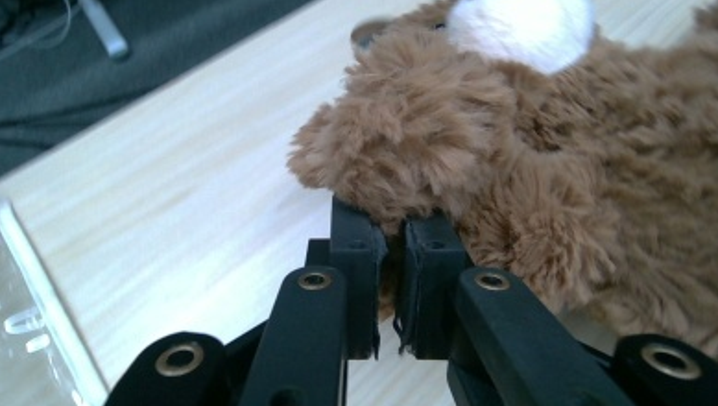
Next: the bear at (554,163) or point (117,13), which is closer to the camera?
the bear at (554,163)
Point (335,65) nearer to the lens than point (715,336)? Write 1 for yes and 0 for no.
0
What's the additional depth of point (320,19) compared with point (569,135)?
roughly 222 mm
